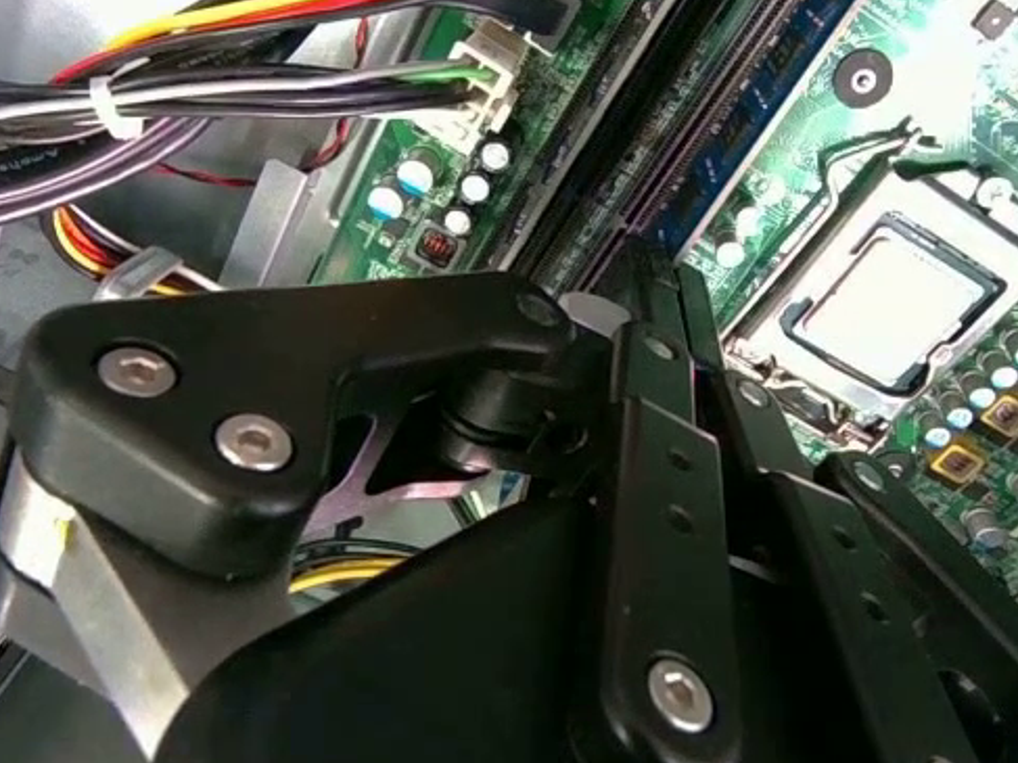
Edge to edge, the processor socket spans 5.7 cm.
